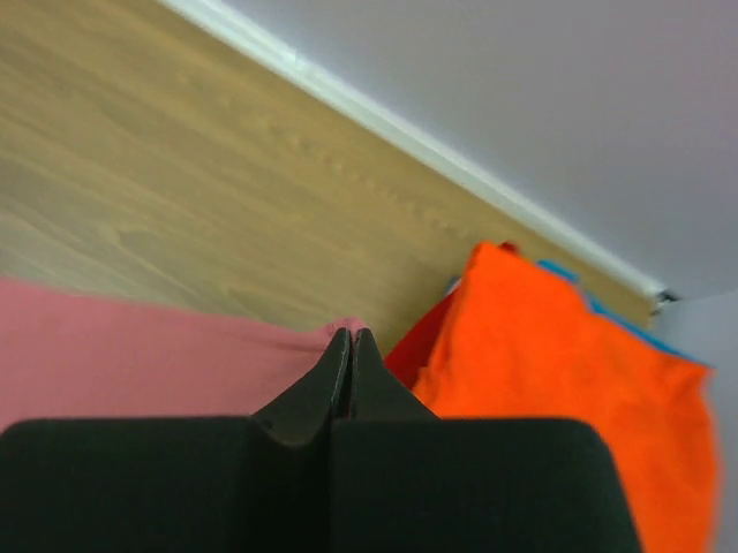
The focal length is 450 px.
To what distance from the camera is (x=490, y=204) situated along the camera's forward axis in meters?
0.523

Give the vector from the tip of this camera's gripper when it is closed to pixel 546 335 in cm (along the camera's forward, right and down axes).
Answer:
(20.3, 14.2, 2.5)

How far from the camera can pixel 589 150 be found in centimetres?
44.1

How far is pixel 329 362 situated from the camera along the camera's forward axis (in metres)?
0.114

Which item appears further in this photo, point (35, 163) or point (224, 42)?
point (224, 42)

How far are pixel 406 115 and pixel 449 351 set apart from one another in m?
0.299

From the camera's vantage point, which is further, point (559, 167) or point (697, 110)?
point (559, 167)

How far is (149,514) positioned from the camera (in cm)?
3.0

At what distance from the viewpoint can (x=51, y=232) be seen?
38.4cm

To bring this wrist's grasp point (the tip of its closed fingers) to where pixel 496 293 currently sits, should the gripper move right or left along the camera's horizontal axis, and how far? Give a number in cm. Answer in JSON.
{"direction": "right", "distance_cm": 10.4}

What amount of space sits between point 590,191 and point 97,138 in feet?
1.634

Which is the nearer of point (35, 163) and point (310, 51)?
point (35, 163)

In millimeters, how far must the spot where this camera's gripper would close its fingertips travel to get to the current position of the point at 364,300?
300

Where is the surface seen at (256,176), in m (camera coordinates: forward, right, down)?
(0.450, -0.115, -0.102)

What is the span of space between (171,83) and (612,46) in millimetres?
402

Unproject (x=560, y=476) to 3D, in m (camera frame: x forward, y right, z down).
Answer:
(0.031, 0.013, 0.014)

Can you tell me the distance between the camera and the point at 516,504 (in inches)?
1.19

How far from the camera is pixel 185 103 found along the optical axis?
44.9 cm

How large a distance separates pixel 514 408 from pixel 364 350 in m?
0.232

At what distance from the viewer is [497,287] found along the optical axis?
361 mm

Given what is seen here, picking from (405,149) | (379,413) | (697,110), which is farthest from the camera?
(405,149)

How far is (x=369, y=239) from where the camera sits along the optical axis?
0.467 m

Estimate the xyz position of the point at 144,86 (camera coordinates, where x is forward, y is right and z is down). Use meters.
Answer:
(0.441, -0.224, -0.189)

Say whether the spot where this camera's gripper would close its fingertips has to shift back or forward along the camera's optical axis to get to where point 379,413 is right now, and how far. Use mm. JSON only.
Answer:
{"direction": "back", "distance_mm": 68}

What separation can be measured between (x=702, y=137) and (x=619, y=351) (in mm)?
196

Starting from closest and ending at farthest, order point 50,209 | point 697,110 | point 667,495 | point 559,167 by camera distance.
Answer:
1. point 667,495
2. point 697,110
3. point 50,209
4. point 559,167

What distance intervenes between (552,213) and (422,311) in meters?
0.215
